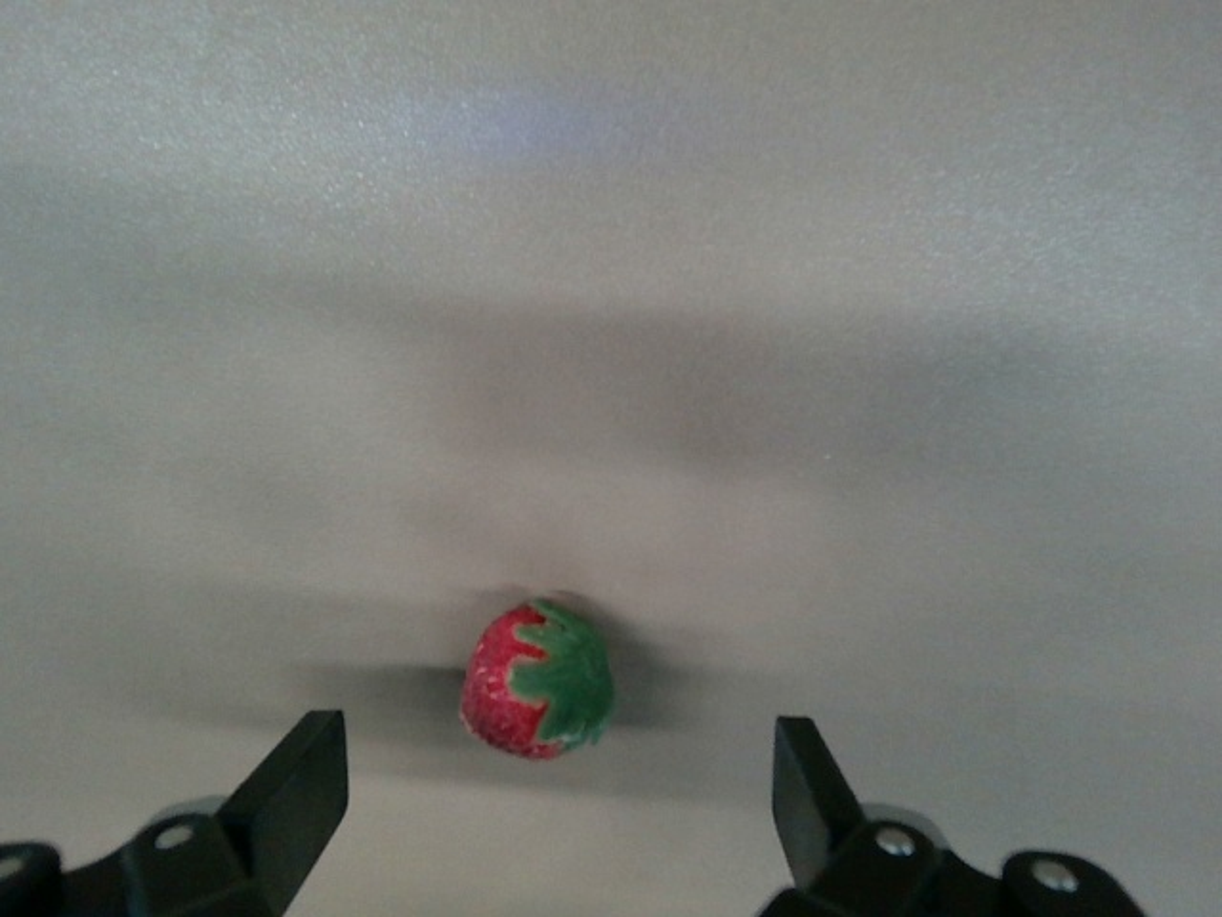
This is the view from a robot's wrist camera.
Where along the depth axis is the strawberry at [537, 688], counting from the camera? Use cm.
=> 14.1 centimetres
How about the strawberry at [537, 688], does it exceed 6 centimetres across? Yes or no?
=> No
